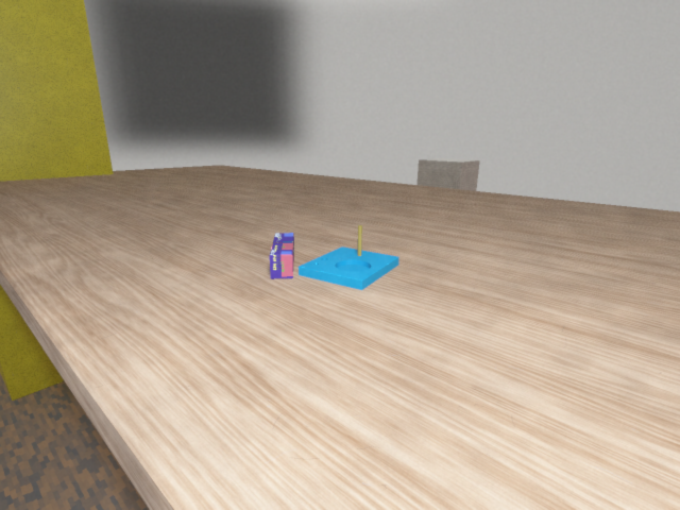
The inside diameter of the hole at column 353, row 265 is 3.6 centimetres.
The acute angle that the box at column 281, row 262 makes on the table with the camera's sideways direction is 84°.
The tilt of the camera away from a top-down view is 73°.
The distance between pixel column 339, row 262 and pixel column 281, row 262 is 6.1 centimetres.
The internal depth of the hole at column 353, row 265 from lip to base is 0.5 centimetres.
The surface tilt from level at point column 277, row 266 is 90°.
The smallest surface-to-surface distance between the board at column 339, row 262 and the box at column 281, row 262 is 0.5 centimetres.
